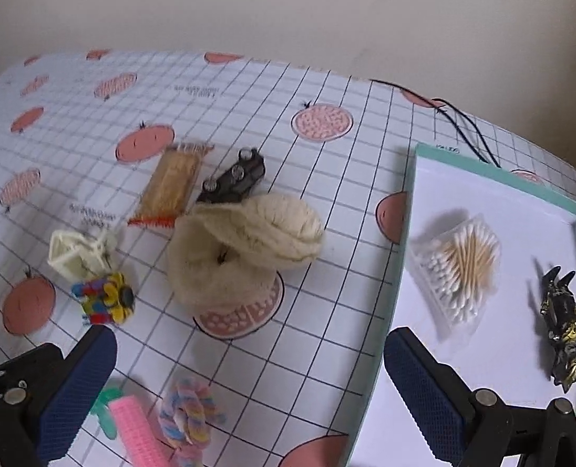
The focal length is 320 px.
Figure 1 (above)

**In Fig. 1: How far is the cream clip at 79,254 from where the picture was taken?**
8.0 in

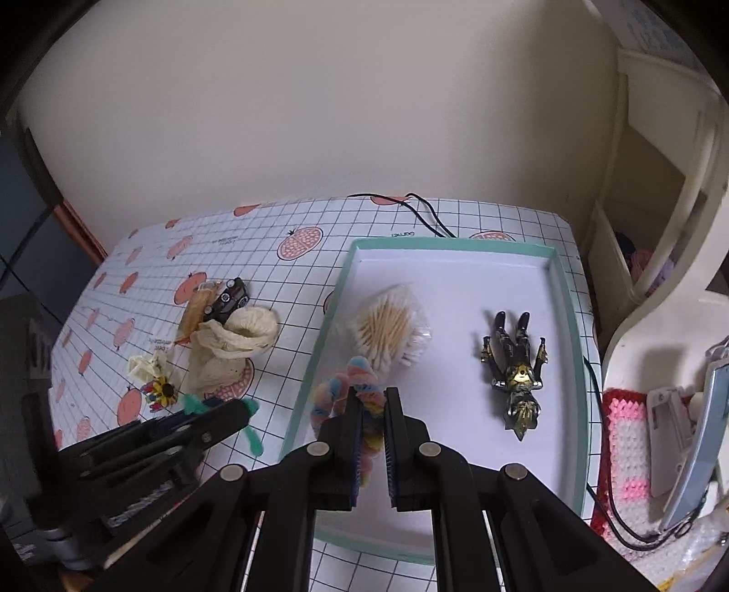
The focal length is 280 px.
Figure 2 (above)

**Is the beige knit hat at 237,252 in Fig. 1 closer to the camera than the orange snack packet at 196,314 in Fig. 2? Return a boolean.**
True

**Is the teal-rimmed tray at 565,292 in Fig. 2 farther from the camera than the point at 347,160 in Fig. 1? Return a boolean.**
False

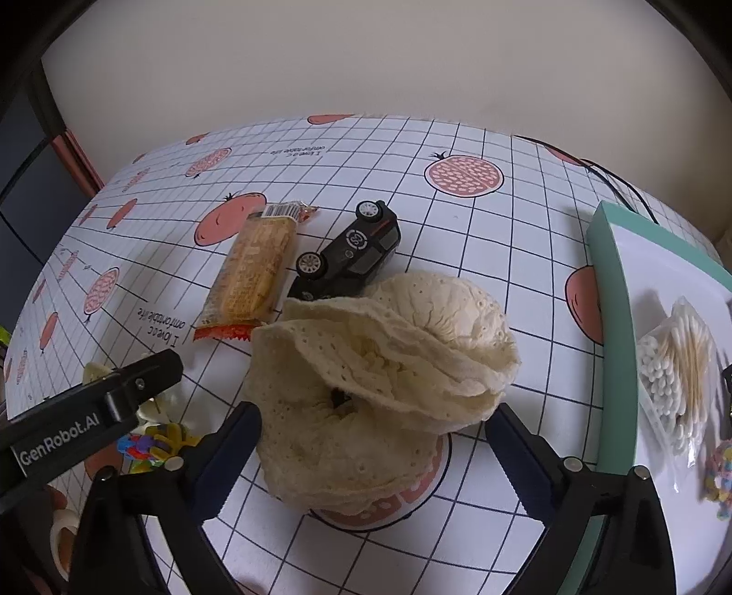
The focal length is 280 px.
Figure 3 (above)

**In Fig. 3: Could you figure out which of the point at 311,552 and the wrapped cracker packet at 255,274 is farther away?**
The wrapped cracker packet at 255,274

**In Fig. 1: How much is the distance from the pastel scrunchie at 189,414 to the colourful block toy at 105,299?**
4.1 in

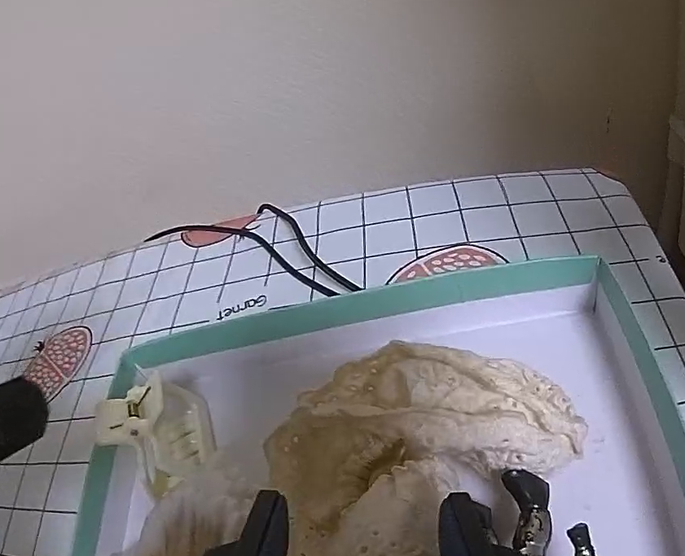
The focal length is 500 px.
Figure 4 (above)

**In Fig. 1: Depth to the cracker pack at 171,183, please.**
10.4 in

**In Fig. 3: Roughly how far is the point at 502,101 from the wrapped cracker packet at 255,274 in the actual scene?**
14.3 in

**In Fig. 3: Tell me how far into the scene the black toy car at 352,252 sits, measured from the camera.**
5.3 in

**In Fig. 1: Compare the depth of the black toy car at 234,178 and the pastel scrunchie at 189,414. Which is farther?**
The black toy car

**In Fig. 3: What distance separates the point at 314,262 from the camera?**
5.0 in

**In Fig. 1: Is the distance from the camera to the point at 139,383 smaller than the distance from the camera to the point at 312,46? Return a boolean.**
True

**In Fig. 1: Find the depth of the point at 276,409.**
7.6 in

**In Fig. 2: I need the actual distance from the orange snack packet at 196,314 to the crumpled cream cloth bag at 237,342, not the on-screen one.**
4.5 in

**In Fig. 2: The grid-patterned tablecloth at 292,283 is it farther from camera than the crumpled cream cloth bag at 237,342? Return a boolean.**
True

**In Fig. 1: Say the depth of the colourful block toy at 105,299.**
7.8 in

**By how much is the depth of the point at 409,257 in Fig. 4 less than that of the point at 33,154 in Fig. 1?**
2.3 in

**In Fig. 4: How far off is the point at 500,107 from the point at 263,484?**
12.3 in

